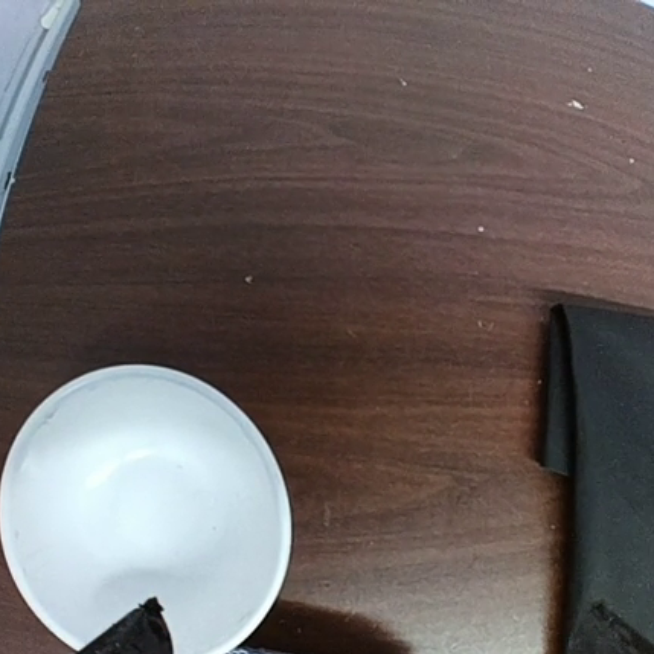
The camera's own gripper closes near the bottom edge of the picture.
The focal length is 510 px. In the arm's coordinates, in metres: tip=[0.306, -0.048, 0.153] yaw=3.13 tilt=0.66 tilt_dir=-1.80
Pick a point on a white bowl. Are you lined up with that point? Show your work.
White bowl: at (144, 491)
Spot straight below the gripper: (323, 553)
Gap right in the picture ≈ -0.083 m
Gap up in the picture ≈ 0.027 m
Picture right, in the arm's axes = (cos(yaw), sin(yaw)) = (cos(3.13), sin(3.13)) = (-1.000, 0.012)
Picture up, in the arm's axes = (-sin(yaw), cos(yaw)) = (-0.012, -1.000)
Move = gap right × picture right + gap up × picture up = -0.083 × (-1.000, 0.012) + 0.027 × (-0.012, -1.000) = (0.083, -0.028) m
Goal = tip + move = (0.306, -0.048) + (0.083, -0.028) = (0.389, -0.076) m
Length of the move = √(0.083² + (-0.028)²) = 0.088 m
Lined up (within 0.02 m)? 0.088 ≥ 0.02, so no
